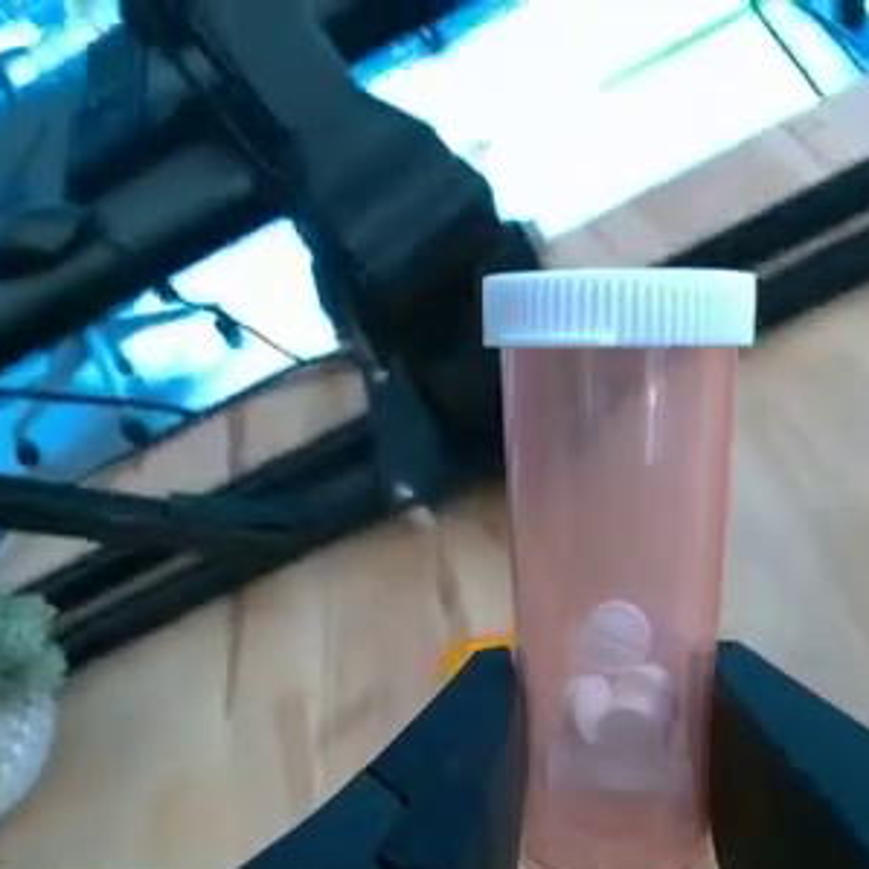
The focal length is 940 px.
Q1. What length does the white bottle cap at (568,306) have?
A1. 0.026 m

